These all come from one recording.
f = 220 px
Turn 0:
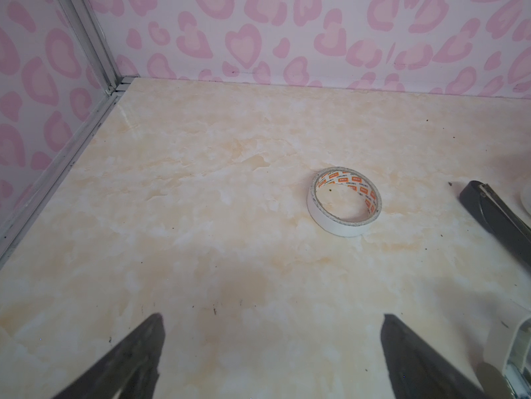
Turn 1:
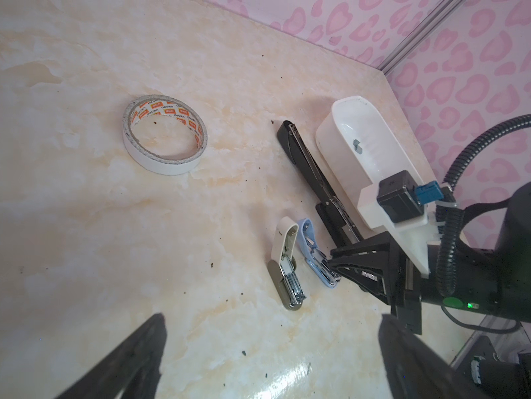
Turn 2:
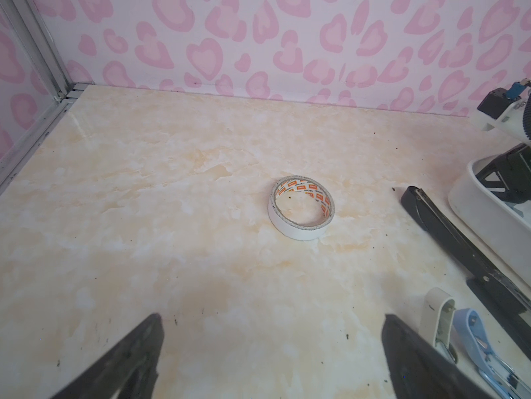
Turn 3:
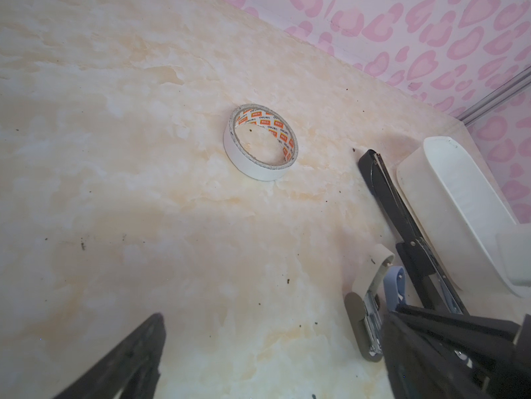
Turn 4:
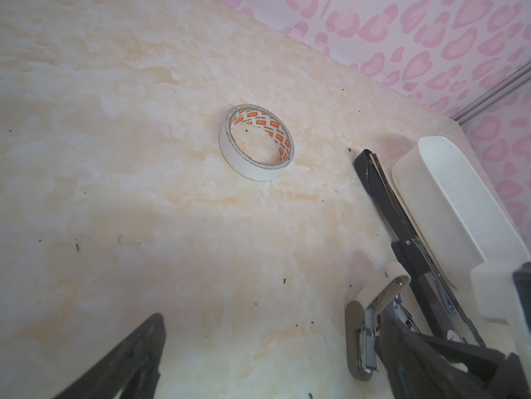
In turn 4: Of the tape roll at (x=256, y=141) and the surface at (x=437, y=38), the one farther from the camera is the surface at (x=437, y=38).
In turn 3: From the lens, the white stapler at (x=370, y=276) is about twenty-two centimetres away.
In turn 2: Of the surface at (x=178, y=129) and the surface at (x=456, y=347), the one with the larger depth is the surface at (x=178, y=129).
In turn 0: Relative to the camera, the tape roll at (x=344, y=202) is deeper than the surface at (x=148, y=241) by four centimetres.
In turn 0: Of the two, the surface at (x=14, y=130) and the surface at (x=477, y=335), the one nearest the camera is the surface at (x=477, y=335).
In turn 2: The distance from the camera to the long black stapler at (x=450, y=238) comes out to thirty centimetres.
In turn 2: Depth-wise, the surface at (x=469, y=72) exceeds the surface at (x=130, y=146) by seventeen centimetres.
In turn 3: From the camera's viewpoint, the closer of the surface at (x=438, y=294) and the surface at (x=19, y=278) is the surface at (x=19, y=278).
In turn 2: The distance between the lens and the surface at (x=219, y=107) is forty-six centimetres.
